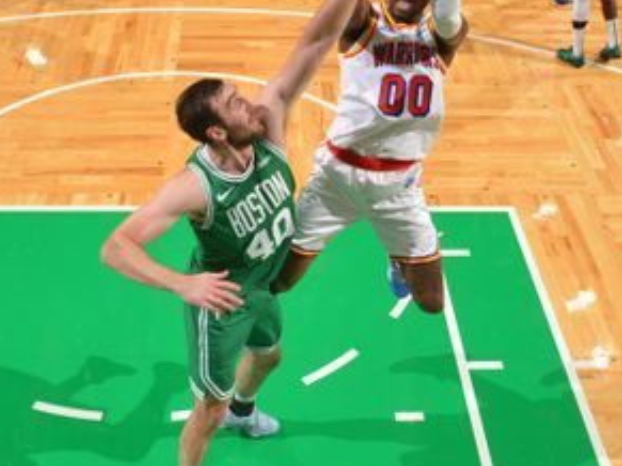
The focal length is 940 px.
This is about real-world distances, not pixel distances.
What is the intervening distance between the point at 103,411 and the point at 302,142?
2945 mm

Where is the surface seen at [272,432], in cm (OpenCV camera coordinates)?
(-21, 106, 494)

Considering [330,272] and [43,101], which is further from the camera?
[43,101]

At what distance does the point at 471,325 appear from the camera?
567cm

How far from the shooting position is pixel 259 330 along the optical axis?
4.08 m

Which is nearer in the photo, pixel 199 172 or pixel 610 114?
pixel 199 172

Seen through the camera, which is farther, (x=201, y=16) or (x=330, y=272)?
(x=201, y=16)

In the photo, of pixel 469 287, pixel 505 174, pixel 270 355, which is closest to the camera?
pixel 270 355

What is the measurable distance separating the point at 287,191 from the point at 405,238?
4.15 ft

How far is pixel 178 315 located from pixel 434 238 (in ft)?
5.60

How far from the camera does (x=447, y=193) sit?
22.3 ft

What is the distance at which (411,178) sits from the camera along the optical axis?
4765 mm

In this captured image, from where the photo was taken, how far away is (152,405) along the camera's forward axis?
5070mm

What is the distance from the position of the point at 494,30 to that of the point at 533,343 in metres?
4.32

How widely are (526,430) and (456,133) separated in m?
3.08

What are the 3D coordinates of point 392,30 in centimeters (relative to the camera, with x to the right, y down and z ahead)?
(37, -94, 449)

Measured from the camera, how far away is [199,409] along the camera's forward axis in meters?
4.01

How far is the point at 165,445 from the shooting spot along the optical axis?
485 centimetres

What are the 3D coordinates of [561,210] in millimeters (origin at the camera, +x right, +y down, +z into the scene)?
(1747, -150, 6711)

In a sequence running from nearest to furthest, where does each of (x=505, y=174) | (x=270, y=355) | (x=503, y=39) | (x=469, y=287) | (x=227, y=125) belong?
(x=227, y=125)
(x=270, y=355)
(x=469, y=287)
(x=505, y=174)
(x=503, y=39)

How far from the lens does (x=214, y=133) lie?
3.49 meters

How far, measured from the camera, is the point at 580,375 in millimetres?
5404

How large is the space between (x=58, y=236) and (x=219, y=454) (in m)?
2.18
